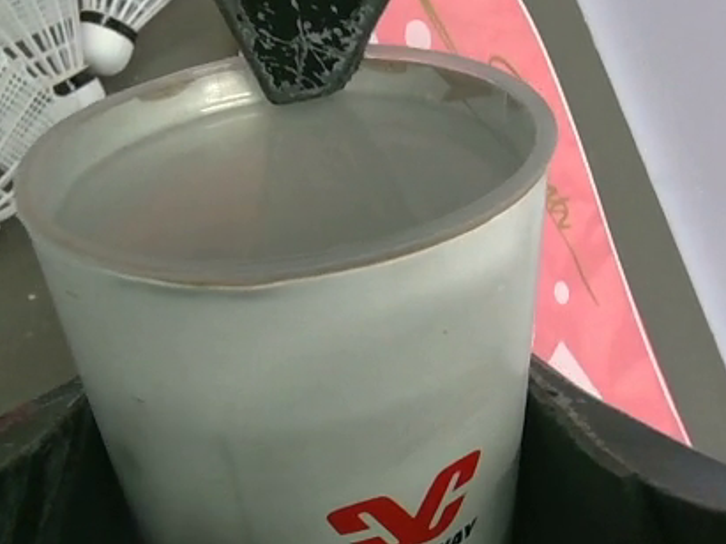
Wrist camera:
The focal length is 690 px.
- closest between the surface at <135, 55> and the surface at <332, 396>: the surface at <332, 396>
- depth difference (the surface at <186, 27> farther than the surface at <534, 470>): 0.25 m
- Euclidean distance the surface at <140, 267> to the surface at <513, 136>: 0.05 m
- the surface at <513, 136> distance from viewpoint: 0.09 m
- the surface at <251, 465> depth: 0.08 m
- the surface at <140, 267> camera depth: 0.07 m
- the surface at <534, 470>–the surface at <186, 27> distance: 0.32 m
